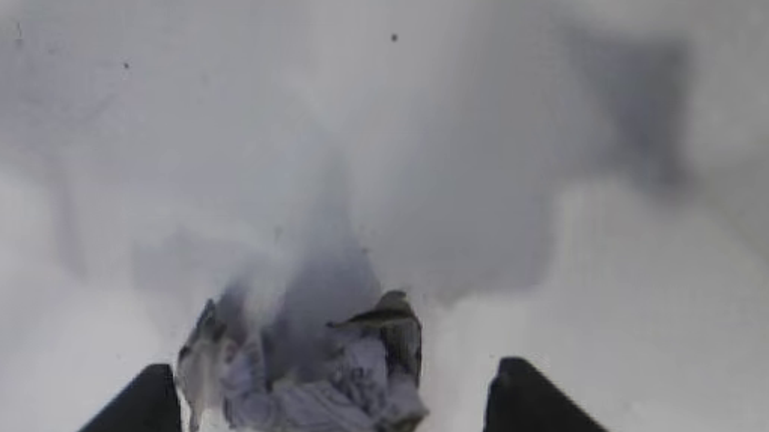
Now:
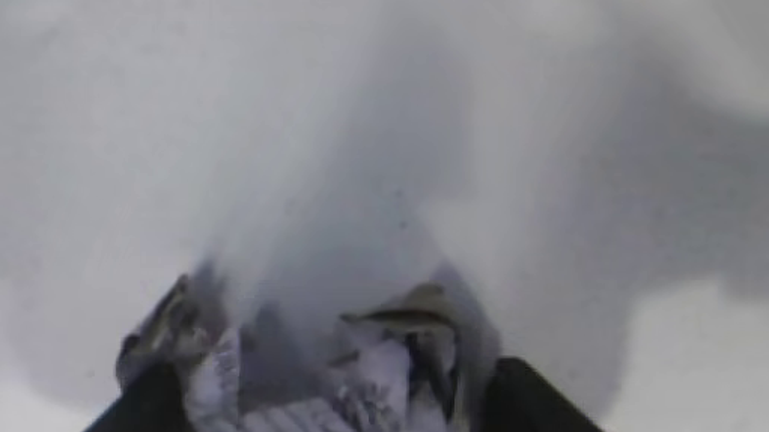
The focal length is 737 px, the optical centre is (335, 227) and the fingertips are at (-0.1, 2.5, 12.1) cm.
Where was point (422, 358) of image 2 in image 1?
[393, 349]
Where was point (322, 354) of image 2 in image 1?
[318, 351]
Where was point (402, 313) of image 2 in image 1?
[376, 313]
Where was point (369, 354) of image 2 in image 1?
[353, 348]
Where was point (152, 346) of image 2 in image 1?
[197, 352]
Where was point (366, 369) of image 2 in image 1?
[353, 359]
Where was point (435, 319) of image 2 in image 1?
[402, 315]
